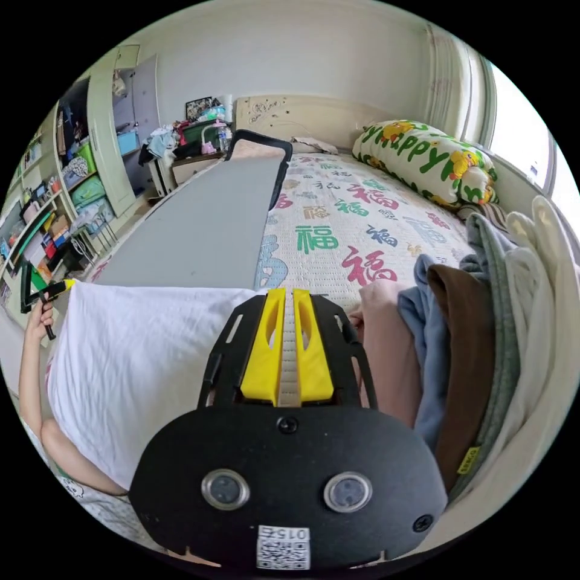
The picture puts the surface at (349, 199) at a depth of 56.9 centimetres.
The estimated distance from the surface at (349, 274) to the surface at (311, 165) is 102.6 centimetres.
The distance between the lens and the surface at (327, 270) is 34.4 centimetres.
The distance between the lens and the surface at (321, 159) is 112.2 centimetres.
Along the camera's viewing axis, the surface at (183, 173) is 135.0 centimetres out.
